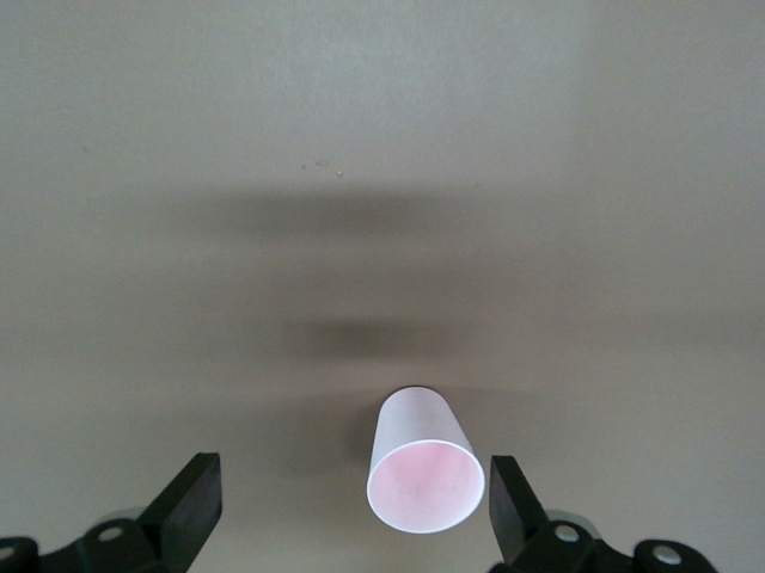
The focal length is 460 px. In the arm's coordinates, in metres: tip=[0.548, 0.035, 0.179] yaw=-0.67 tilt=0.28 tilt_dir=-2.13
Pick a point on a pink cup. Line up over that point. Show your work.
Pink cup: at (436, 454)
Going straight down, the gripper lands at: (362, 286)
Gap right in the picture ~ 0.053 m
Gap up in the picture ~ -0.135 m
Picture right, in the arm's axes = (cos(yaw), sin(yaw)) = (cos(-0.67), sin(-0.67)) = (0.784, -0.621)
Picture up, in the arm's axes = (-sin(yaw), cos(yaw)) = (0.621, 0.784)
Move = gap right * picture right + gap up * picture up = 0.053 * (0.784, -0.621) + (-0.135) * (0.621, 0.784) = (-0.042, -0.139) m
Target = tip + move = (0.548, 0.035) + (-0.042, -0.139) = (0.506, -0.104) m
Length of the move = sqrt((-0.042)**2 + (-0.139)**2) = 0.145 m
Lined up to begin with (within 0.02 m)? 0.145 >= 0.02, so no
